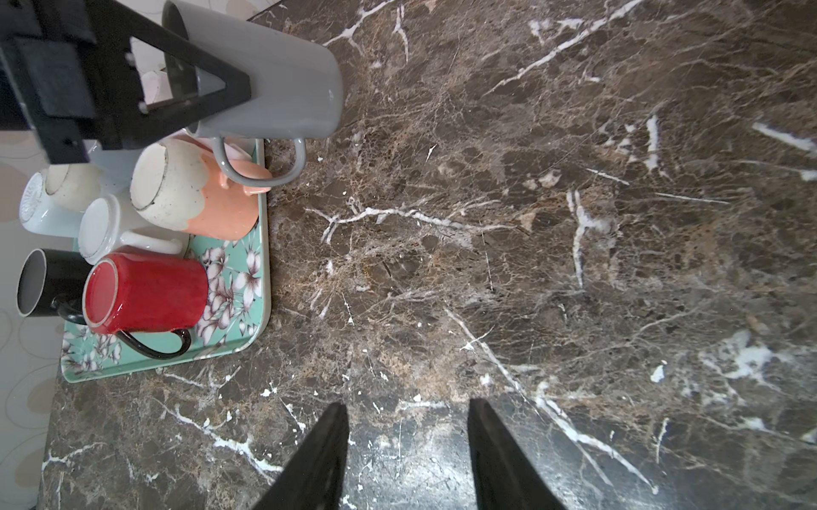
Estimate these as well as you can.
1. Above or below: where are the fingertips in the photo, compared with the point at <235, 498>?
Above
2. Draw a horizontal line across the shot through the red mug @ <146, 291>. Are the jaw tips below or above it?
Below
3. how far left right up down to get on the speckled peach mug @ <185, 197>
Left 21.4 cm, up 0.7 cm
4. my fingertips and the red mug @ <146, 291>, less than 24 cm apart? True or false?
False
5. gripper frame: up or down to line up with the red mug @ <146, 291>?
Down
